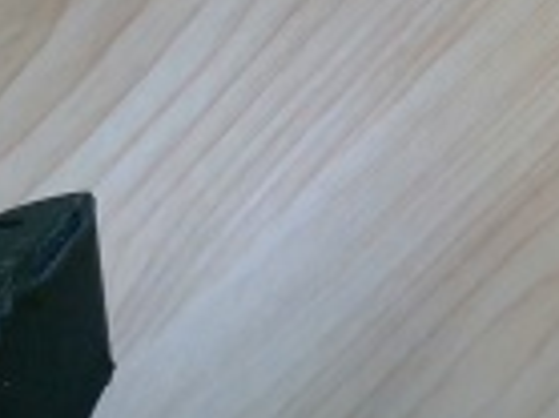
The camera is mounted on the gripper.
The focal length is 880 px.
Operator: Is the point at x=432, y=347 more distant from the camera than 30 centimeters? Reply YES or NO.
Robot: NO
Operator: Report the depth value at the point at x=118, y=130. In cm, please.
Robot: About 17.4 centimeters from the camera.
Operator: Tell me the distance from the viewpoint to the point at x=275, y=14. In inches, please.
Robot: Somewhere near 7.5 inches.
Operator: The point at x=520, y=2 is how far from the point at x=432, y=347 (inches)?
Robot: Looks like 3.4 inches.
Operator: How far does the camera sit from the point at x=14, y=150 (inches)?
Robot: Roughly 6.8 inches.
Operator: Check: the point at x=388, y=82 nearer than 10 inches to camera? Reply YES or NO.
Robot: YES
